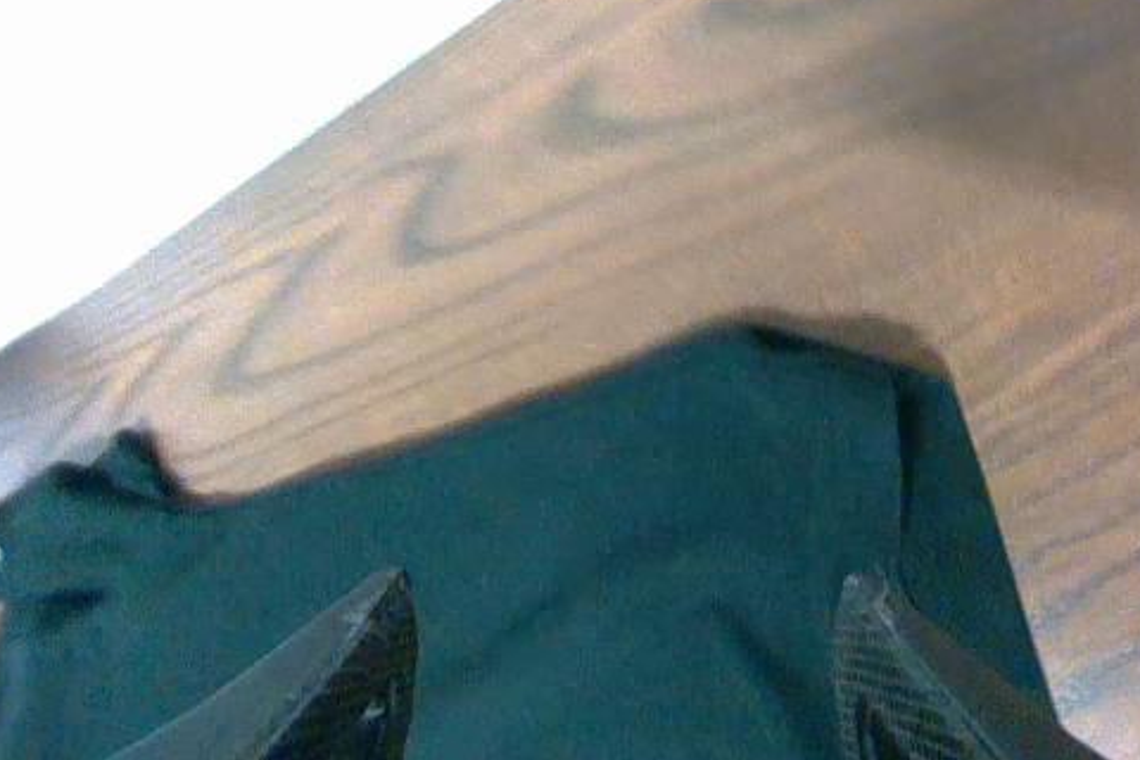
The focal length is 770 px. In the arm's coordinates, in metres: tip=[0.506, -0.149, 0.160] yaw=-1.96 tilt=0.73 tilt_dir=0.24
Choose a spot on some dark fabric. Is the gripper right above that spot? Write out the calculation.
Dark fabric: at (630, 528)
Where the gripper would land: (879, 528)
Error right in the picture ≈ -0.088 m
Error up in the picture ≈ -0.004 m
Picture right, in the arm's axes = (cos(yaw), sin(yaw)) = (cos(-1.96), sin(-1.96)) = (-0.379, -0.925)
Picture up, in the arm's axes = (-sin(yaw), cos(yaw)) = (0.925, -0.379)
Move = error right × picture right + error up × picture up = -0.088 × (-0.379, -0.925) + (-0.004) × (0.925, -0.379) = (0.030, 0.083) m
Target = tip + move = (0.506, -0.149) + (0.030, 0.083) = (0.536, -0.066) m
Distance to move = √(0.030² + 0.083²) = 0.088 m
Lined up (within 0.02 m)? 0.088 ≥ 0.02, so no
